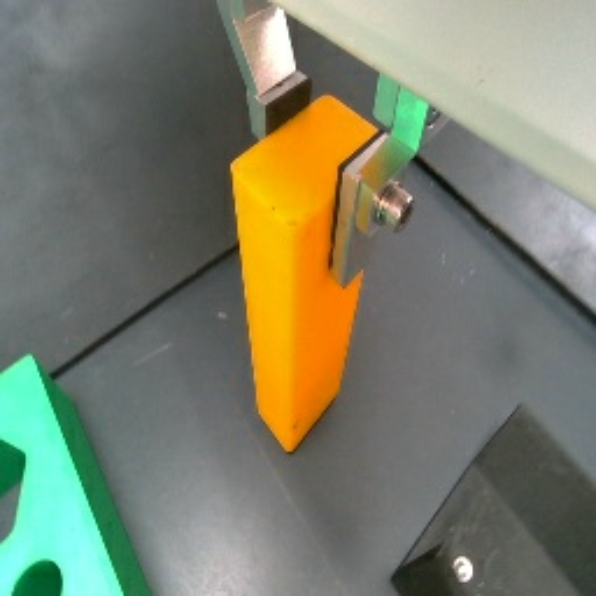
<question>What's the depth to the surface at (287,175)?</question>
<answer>128 mm.</answer>
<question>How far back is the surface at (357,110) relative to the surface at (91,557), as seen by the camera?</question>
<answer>189 mm.</answer>
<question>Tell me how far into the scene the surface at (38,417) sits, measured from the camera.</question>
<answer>191 mm.</answer>
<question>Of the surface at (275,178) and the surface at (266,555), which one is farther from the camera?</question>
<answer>The surface at (266,555).</answer>
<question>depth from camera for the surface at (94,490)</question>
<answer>193 mm.</answer>
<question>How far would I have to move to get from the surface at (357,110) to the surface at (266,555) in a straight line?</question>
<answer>297 mm.</answer>
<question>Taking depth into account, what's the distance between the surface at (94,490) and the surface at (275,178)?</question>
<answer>161 mm.</answer>
